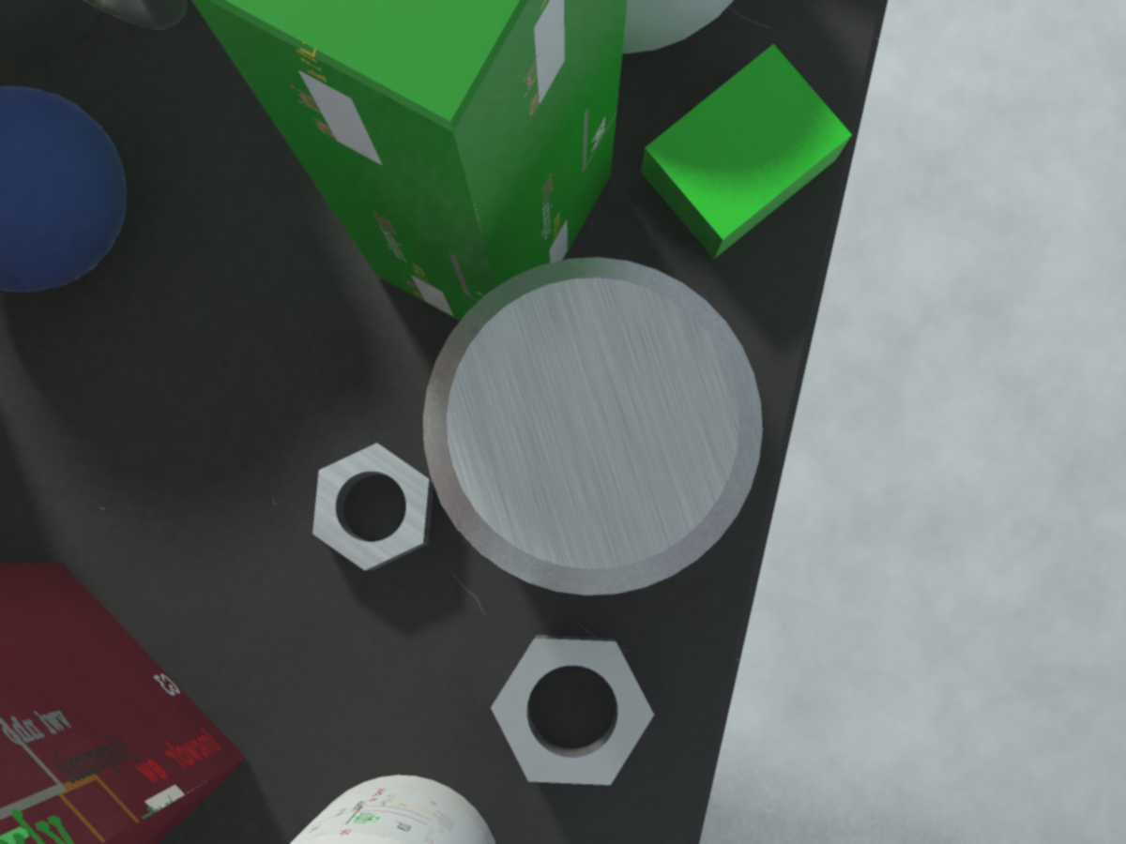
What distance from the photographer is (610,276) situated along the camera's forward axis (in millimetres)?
236

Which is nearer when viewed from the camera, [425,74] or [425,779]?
[425,74]

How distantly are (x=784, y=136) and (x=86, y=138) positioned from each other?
158 mm

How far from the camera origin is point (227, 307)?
0.371 m

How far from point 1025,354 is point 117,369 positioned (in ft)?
2.454

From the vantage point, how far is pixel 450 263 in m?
0.288

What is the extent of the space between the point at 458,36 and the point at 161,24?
0.581 ft

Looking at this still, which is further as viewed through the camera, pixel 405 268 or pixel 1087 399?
pixel 1087 399

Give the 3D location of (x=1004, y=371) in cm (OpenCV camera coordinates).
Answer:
(28.8, -3.3, 99.4)

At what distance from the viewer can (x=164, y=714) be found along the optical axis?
33.5 centimetres

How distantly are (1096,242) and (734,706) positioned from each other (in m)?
0.386

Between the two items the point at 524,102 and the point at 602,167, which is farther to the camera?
the point at 602,167

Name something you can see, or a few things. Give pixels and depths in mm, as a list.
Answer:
- can (592,426): 233 mm
- block (743,151): 352 mm

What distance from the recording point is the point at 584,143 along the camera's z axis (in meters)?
0.299

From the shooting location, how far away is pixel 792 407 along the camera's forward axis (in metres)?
0.369

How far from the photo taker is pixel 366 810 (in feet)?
1.009

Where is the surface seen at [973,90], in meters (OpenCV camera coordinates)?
(0.273, -0.220, 1.012)

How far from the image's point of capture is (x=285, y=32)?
185mm
